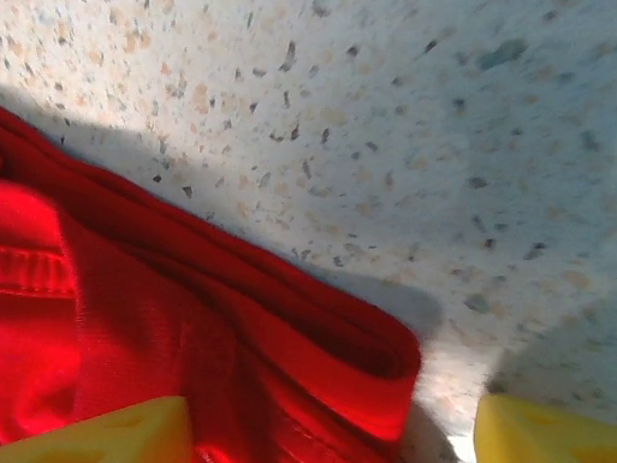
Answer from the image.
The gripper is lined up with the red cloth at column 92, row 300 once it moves 0.05 metres to the left and 0.02 metres up.
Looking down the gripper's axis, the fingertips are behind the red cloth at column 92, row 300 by 0.01 metres.
